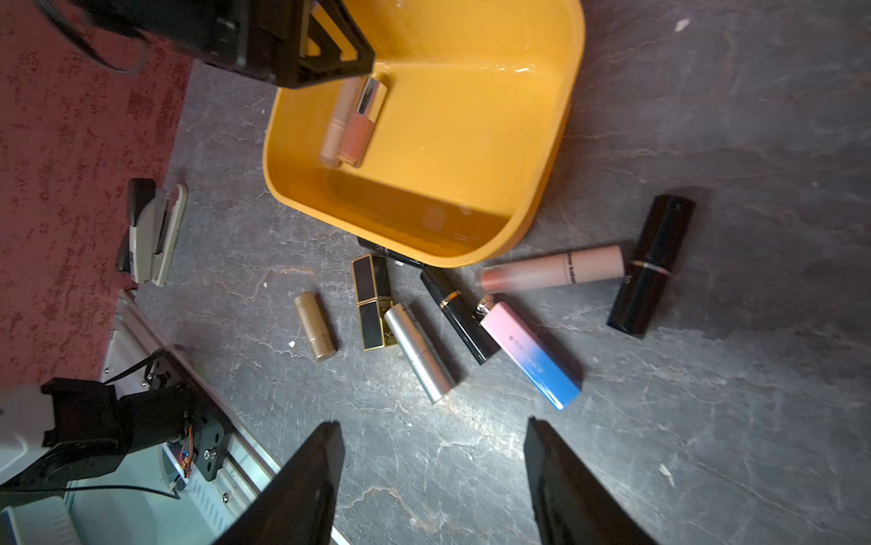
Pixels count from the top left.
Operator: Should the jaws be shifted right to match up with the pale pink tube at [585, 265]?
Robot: Yes
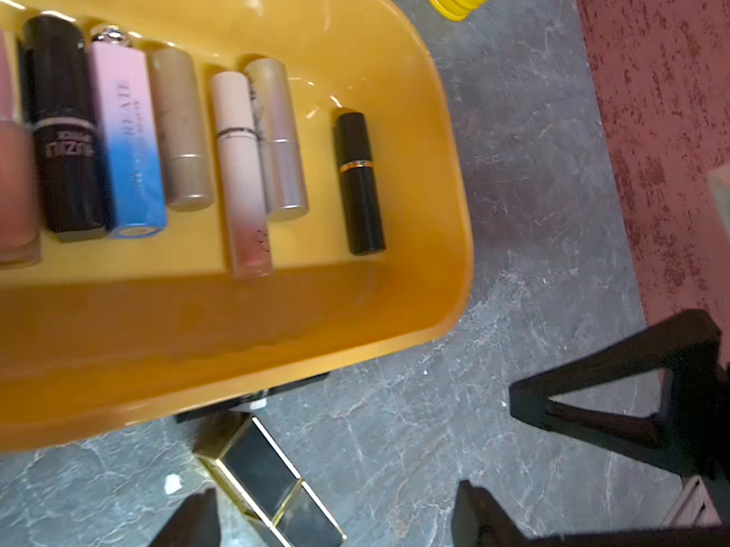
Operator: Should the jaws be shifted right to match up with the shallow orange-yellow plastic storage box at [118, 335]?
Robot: No
